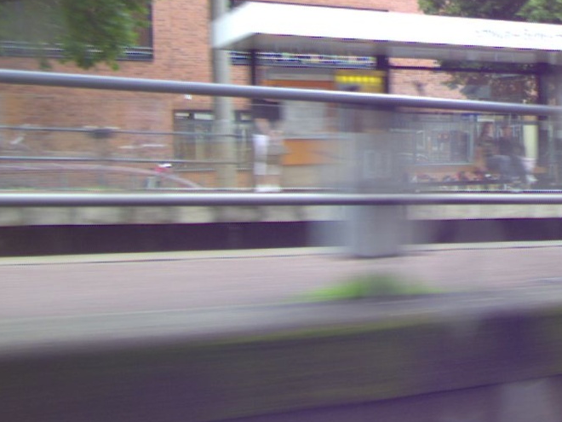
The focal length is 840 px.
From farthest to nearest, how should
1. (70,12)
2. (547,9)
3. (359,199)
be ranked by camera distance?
(70,12) → (547,9) → (359,199)

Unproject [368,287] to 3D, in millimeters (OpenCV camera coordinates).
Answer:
(417, 347, 3971)

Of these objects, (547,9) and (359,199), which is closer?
(359,199)

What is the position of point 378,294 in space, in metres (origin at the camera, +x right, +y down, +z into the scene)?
(0.45, 0.37, 3.80)

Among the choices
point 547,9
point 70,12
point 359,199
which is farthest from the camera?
point 70,12

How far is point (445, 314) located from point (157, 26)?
26.6 metres

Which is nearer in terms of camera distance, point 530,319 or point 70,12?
point 530,319

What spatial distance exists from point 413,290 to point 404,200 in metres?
0.73

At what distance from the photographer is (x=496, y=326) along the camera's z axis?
3.80m

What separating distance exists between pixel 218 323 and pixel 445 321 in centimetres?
103

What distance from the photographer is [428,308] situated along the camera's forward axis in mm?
4030

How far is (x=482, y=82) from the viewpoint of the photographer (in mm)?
23216

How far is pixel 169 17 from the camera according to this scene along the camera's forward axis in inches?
1152

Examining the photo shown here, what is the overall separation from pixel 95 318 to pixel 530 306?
2030 mm

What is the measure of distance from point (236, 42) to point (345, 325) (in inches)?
398

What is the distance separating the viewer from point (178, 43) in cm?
2945

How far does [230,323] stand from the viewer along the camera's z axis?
3.98m

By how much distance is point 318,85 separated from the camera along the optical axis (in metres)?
14.3

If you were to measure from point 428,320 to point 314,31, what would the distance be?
9.28m

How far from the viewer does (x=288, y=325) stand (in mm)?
3792

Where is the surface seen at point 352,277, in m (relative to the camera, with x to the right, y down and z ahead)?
(0.32, 0.29, 3.80)

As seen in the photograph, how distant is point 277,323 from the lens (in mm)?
3945
